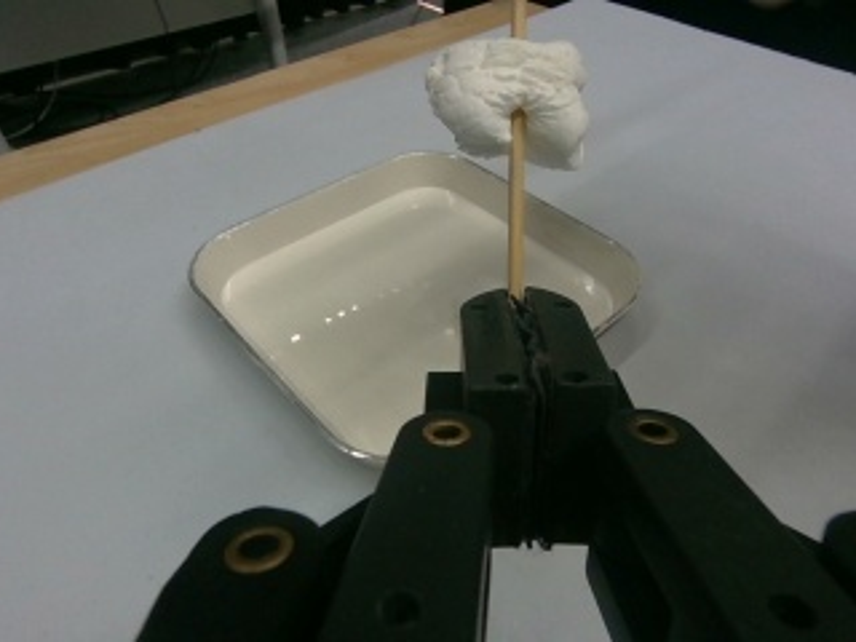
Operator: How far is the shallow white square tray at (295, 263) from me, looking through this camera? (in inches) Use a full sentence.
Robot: The shallow white square tray at (295, 263) has a depth from the camera of 10.7 in.
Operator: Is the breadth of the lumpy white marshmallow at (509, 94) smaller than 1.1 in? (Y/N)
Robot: N
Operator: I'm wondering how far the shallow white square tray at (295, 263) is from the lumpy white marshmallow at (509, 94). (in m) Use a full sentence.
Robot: A straight line from the lumpy white marshmallow at (509, 94) to the shallow white square tray at (295, 263) would be 0.150 m long.
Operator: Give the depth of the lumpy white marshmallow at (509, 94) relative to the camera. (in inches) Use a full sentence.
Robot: Measured from the camera, the lumpy white marshmallow at (509, 94) is 6.2 in away.
